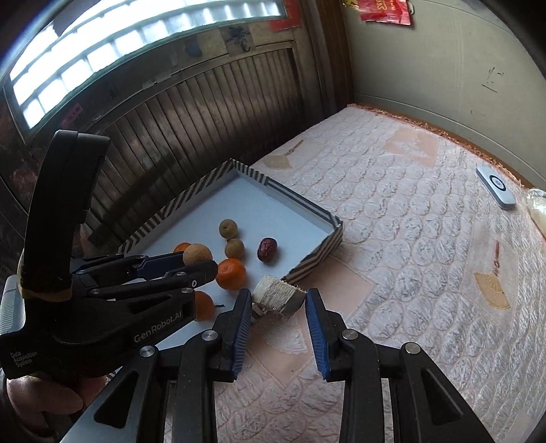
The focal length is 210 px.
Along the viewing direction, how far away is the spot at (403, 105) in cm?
47.4 centimetres.
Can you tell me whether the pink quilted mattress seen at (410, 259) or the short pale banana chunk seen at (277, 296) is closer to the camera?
The short pale banana chunk.
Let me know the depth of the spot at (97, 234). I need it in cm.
29.7 centimetres.
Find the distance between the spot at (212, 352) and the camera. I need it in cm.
7.1 centimetres.
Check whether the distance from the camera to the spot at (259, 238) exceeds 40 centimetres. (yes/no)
No.
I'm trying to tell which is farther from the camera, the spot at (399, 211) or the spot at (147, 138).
The spot at (147, 138).
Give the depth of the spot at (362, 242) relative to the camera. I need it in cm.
22.5 centimetres.
